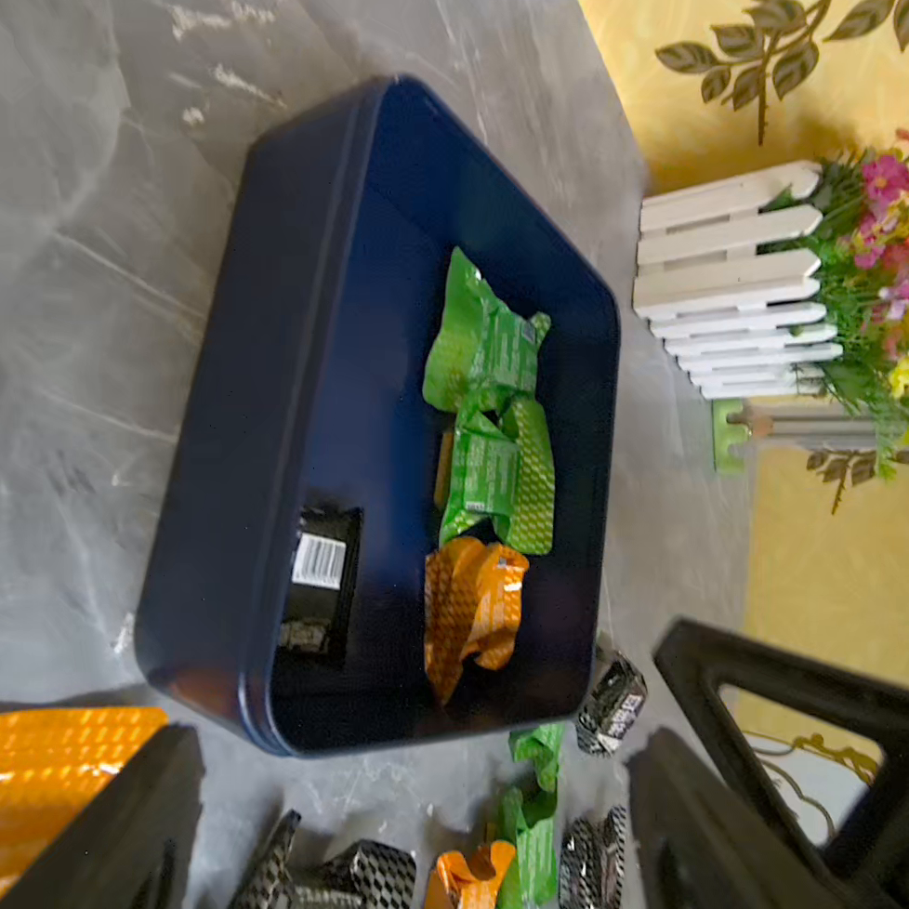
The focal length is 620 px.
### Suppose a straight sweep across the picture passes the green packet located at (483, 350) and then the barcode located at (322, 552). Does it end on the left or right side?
Left

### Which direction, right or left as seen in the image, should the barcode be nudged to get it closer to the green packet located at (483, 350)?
Right

